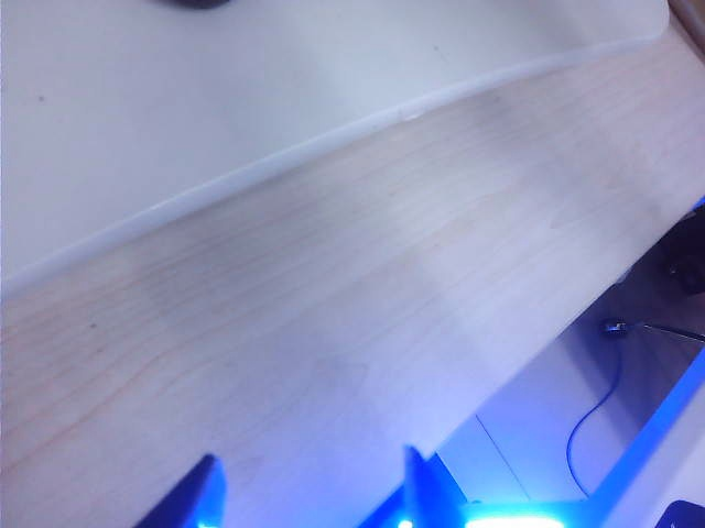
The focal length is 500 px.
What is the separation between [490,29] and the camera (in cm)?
28.9

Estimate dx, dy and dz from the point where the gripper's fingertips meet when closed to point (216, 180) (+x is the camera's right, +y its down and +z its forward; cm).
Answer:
(-4.7, -7.0, 9.8)

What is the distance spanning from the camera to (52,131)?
0.568 ft

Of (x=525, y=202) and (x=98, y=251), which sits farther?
(x=525, y=202)

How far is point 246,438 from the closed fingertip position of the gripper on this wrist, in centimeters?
13.9

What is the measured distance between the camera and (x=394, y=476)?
0.801 ft

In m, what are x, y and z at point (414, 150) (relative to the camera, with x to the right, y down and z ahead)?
(0.033, -0.072, 0.314)

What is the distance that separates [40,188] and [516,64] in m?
0.247

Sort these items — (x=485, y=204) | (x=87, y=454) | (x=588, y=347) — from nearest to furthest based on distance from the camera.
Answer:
1. (x=87, y=454)
2. (x=485, y=204)
3. (x=588, y=347)

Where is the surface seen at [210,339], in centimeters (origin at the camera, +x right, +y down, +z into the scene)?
(-6.9, 3.4, 22.9)

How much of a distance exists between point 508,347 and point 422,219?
9.1 centimetres

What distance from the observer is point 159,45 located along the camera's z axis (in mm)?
200

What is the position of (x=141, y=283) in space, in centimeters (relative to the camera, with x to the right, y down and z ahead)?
(-9.8, 0.8, 22.4)

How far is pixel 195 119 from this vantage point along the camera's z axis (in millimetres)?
196

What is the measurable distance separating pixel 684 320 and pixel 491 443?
87.1 centimetres

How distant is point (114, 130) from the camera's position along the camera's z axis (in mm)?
182

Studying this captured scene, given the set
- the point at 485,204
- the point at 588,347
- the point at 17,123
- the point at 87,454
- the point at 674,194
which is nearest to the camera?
the point at 17,123

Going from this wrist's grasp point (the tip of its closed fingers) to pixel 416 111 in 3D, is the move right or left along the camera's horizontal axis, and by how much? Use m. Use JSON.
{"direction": "right", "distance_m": 0.037}

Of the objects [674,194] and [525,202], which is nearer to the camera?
[525,202]

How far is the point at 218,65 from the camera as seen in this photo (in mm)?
208

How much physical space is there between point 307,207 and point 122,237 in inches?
4.38

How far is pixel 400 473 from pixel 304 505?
5.0 cm

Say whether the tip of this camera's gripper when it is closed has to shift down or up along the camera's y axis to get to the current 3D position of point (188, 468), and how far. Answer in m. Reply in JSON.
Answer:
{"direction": "down", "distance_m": 0.047}

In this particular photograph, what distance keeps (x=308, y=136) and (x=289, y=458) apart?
0.471ft

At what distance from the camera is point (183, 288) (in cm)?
23.1

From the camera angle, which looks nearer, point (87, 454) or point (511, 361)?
point (87, 454)

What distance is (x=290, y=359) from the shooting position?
241 millimetres
